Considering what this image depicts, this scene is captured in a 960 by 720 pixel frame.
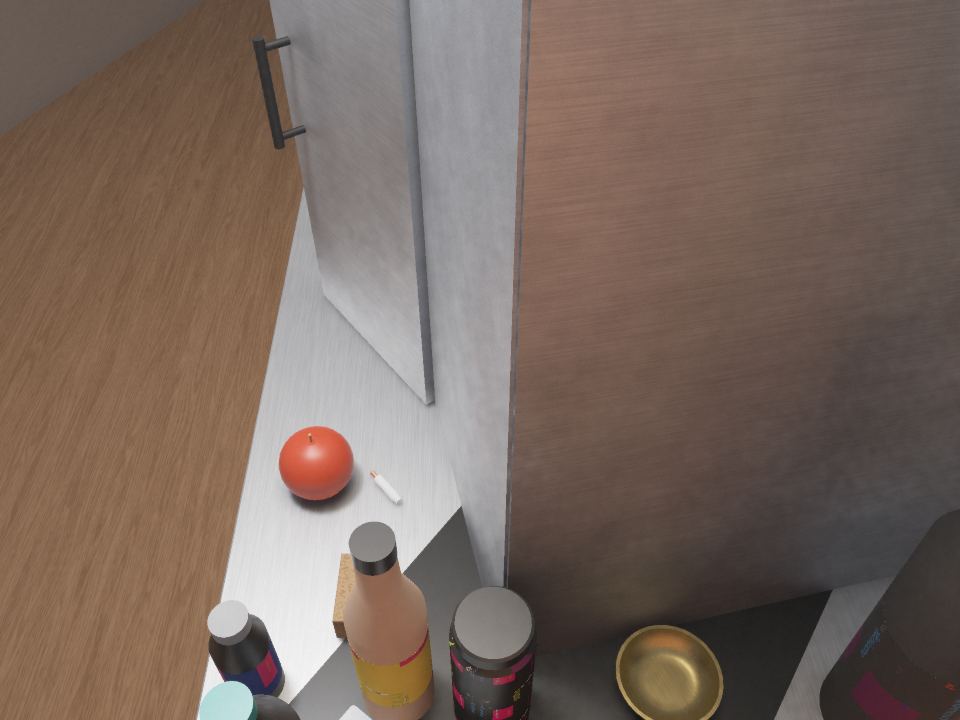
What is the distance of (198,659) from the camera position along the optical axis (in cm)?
163.7

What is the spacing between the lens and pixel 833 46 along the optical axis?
0.348 m

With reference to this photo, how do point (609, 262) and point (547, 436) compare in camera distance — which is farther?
point (547, 436)

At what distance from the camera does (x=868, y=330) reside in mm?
492

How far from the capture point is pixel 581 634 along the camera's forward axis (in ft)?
2.299

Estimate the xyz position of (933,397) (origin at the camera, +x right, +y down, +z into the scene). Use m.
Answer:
(0.310, 0.026, 0.562)

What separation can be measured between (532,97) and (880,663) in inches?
19.02

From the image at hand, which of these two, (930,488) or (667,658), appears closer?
(930,488)

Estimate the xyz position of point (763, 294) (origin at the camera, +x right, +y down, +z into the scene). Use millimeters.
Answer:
(155, -36, 448)

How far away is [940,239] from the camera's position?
449mm

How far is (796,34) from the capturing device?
0.340 m

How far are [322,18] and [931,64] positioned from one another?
0.504 metres

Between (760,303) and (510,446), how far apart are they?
167 millimetres

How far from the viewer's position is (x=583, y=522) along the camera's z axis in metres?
0.573

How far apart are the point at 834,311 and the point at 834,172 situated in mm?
103

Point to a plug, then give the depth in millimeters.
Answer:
(386, 487), 827 millimeters

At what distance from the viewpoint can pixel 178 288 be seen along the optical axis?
7.987ft

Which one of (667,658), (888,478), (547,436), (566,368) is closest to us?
(566,368)
